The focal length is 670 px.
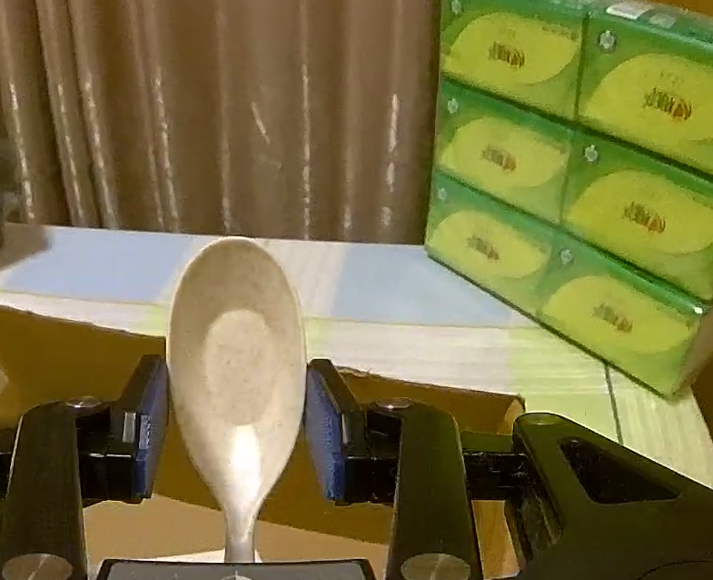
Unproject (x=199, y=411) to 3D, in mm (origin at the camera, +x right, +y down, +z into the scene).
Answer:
(-30, 24, 130)

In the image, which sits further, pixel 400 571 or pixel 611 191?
pixel 611 191

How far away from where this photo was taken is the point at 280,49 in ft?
4.35

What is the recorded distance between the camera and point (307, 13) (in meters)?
1.27

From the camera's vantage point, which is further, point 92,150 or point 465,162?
point 92,150

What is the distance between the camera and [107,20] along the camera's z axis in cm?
125.8

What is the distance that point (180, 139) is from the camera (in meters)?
1.42

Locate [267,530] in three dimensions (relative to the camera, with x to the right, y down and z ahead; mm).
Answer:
(-45, 134, 360)

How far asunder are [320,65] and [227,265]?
1280 millimetres

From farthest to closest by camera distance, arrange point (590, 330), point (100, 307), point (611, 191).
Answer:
point (100, 307) > point (590, 330) > point (611, 191)

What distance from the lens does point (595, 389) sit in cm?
46.4

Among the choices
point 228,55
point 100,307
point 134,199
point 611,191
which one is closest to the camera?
point 611,191

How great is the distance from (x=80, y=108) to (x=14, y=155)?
7.98 inches

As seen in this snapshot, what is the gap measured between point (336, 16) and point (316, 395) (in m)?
1.28

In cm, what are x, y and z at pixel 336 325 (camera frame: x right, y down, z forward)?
(-1.5, 2.7, 52.3)

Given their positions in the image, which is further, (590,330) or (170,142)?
(170,142)

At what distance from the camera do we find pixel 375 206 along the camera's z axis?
151.7 centimetres

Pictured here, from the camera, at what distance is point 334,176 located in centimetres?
148.2

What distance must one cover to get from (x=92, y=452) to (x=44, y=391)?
0.919 ft

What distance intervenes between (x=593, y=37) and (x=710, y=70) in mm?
84

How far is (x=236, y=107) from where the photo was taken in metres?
1.42

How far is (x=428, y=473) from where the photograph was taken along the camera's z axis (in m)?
0.08

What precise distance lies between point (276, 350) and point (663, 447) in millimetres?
368
